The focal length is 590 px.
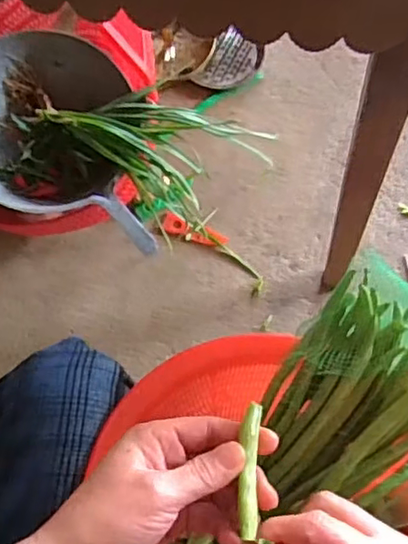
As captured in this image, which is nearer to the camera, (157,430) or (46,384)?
(157,430)

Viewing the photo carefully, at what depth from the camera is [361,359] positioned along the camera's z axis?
399 millimetres

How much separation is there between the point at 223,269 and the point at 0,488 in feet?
1.784

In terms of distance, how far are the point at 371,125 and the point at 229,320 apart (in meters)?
0.365

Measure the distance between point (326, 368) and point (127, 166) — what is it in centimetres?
39.1

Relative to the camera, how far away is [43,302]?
0.843 m

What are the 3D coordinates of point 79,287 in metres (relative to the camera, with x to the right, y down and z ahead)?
(-0.180, 0.023, 0.843)

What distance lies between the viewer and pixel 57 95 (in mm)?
800

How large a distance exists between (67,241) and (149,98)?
0.236 m

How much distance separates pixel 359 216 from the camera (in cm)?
70.2

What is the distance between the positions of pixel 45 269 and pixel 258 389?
490 millimetres

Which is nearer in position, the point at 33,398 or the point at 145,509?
the point at 145,509

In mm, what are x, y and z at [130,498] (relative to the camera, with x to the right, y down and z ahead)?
(-35, 109, 272)

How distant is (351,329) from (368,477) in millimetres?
104

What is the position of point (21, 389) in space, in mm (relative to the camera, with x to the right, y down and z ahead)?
(-130, 84, 405)

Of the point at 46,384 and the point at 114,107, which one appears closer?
the point at 46,384

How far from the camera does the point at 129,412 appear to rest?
1.342 feet

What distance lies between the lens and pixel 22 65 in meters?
0.779

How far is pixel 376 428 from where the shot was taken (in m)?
0.401

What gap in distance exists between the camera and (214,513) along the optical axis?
1.030 ft

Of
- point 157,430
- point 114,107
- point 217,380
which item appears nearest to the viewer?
point 157,430

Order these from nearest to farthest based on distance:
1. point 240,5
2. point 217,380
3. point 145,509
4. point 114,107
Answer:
1. point 145,509
2. point 240,5
3. point 217,380
4. point 114,107

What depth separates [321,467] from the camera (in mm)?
419
